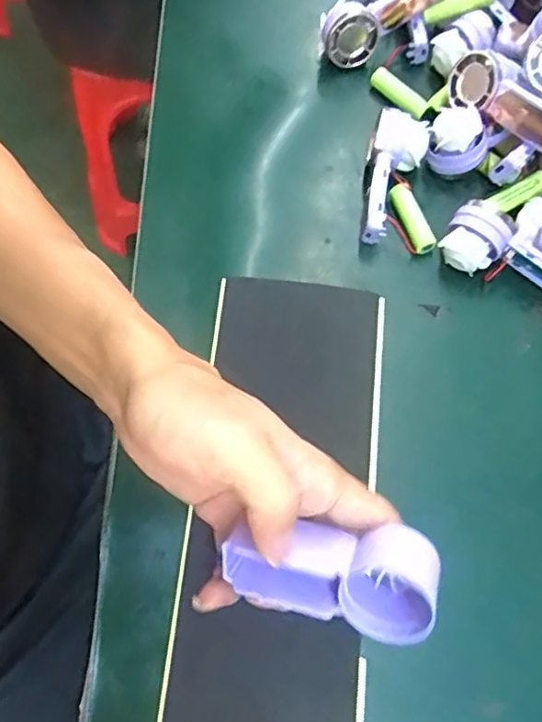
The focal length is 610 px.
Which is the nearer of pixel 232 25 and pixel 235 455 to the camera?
pixel 235 455

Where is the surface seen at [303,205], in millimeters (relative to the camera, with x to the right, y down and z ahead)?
(22, -112, 451)

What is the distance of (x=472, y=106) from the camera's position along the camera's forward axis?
0.44 meters

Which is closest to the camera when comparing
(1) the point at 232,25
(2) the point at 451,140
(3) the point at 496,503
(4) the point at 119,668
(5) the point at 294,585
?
(5) the point at 294,585

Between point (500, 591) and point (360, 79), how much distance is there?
1.273 feet

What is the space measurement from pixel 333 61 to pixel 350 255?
0.17 m

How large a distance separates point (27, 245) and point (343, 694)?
0.29m

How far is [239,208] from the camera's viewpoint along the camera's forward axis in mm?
443

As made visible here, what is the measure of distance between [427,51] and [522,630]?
417 mm

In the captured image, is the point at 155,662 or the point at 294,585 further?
the point at 155,662

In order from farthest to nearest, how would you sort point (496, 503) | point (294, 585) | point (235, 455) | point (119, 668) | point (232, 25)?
point (232, 25), point (496, 503), point (119, 668), point (294, 585), point (235, 455)

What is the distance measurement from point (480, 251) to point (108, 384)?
264mm

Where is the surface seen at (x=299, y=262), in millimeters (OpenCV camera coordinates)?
(18, -66, 422)

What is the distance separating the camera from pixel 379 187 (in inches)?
16.84

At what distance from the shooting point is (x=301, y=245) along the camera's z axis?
0.43m

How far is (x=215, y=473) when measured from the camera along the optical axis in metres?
0.23

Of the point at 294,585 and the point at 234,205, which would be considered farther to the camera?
the point at 234,205

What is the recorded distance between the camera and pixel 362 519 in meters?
0.27

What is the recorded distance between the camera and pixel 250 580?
0.27 meters

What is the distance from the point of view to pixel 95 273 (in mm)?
308

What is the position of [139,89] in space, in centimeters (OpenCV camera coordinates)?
(-21.2, -42.8, 97.2)

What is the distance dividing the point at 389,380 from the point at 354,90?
0.25 metres

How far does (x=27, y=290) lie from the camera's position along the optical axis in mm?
311
